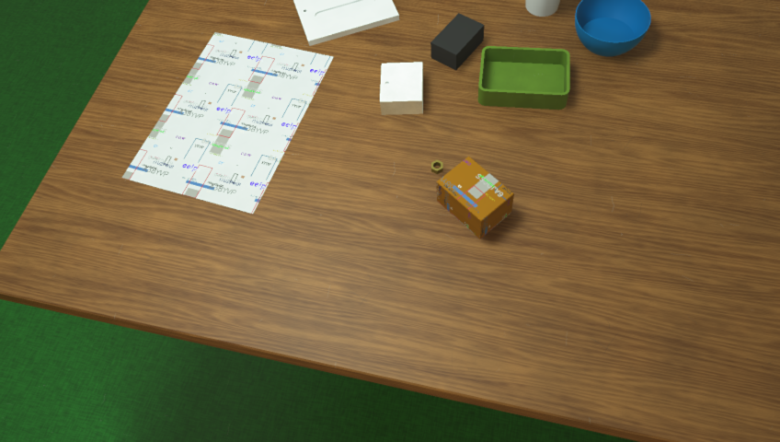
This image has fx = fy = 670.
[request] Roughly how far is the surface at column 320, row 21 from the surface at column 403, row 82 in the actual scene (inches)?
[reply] 8.0
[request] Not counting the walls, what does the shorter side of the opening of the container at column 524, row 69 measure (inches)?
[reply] 3.1
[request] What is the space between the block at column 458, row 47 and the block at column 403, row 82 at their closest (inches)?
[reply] 1.4
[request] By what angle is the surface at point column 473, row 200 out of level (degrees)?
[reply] 0
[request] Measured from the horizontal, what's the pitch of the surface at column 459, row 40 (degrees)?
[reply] 0
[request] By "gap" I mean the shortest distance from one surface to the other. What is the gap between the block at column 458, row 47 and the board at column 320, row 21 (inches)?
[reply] 3.6
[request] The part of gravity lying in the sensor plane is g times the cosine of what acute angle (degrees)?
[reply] 59
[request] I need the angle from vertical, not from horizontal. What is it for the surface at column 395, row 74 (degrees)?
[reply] 90
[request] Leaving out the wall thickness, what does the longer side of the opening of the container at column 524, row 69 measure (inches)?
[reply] 4.6
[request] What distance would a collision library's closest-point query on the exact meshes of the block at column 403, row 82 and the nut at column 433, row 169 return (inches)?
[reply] 3.6
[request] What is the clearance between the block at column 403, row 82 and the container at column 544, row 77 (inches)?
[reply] 3.2
